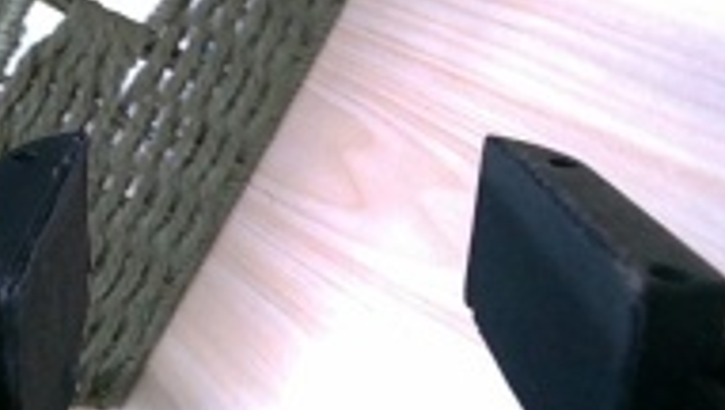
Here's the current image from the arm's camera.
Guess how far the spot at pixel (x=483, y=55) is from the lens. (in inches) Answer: 10.8 in
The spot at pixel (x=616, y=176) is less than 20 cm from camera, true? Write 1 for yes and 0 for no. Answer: 0
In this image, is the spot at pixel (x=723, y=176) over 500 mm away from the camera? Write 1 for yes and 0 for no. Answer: 0
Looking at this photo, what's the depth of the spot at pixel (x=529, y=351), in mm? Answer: 95 mm
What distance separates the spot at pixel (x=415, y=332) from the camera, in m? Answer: 0.268 m
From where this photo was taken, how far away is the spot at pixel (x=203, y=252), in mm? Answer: 322 mm
